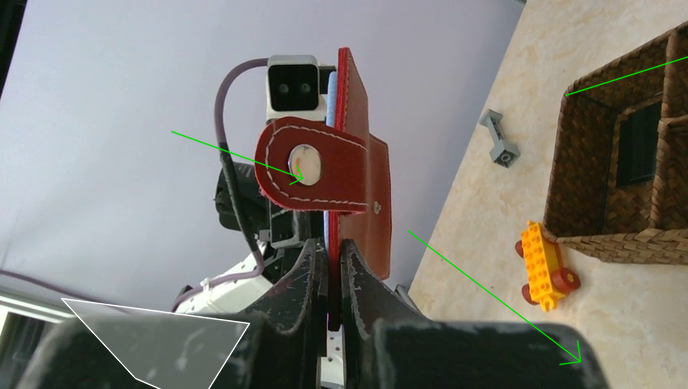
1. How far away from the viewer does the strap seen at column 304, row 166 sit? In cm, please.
10.8
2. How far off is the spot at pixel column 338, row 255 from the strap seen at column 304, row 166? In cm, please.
3.5
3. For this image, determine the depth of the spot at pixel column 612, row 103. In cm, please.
40.6
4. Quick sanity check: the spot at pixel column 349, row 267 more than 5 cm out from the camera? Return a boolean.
True
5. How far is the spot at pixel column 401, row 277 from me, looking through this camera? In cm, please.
85.3
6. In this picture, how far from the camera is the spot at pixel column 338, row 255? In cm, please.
12.3
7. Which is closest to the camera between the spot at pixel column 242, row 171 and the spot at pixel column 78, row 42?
spot at pixel column 242, row 171
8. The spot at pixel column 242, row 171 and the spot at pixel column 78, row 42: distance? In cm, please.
61.9
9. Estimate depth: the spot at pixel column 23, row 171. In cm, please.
71.6
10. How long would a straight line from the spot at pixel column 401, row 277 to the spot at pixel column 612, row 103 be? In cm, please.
56.9
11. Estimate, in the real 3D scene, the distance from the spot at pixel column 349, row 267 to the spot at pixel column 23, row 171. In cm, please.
90.4
